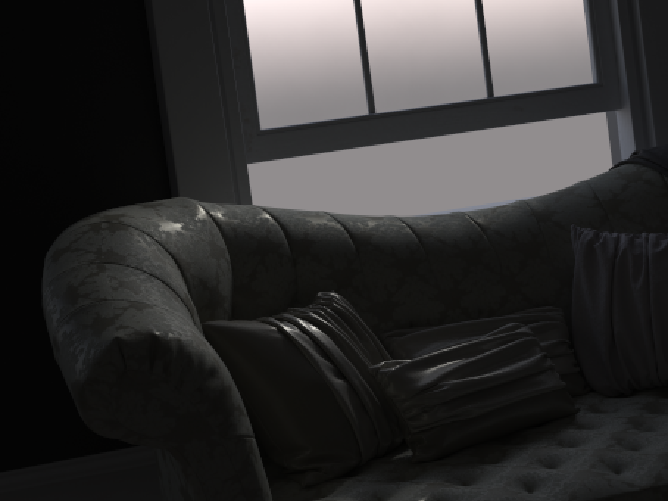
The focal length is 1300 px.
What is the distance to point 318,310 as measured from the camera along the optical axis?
344 centimetres

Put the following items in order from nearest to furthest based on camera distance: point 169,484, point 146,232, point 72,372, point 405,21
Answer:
point 72,372, point 169,484, point 146,232, point 405,21

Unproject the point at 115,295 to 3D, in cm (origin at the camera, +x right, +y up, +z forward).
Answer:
(-47, -10, 277)

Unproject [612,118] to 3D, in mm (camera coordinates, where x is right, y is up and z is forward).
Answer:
(1041, 497, 4985)

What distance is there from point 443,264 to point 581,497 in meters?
1.04

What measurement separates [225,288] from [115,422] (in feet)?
2.95

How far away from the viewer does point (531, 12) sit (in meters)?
4.51

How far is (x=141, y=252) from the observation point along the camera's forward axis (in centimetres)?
306

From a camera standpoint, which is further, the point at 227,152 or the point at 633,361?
the point at 227,152

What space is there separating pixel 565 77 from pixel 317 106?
2.95ft

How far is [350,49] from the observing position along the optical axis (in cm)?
433

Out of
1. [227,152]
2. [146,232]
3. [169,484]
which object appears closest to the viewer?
[169,484]

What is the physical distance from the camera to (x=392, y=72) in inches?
172

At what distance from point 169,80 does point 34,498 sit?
1.39 metres

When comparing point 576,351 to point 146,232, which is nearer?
point 146,232

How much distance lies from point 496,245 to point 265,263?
2.39 ft

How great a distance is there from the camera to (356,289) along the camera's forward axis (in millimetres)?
3664

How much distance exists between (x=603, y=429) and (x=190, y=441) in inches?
45.9

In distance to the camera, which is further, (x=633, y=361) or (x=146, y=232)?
(x=633, y=361)

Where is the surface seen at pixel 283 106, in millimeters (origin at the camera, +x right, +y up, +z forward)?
(-167, 472, 4272)

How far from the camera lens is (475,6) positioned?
4.45 meters

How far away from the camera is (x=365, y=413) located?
10.6ft

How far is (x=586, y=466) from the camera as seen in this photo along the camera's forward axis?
9.87 ft
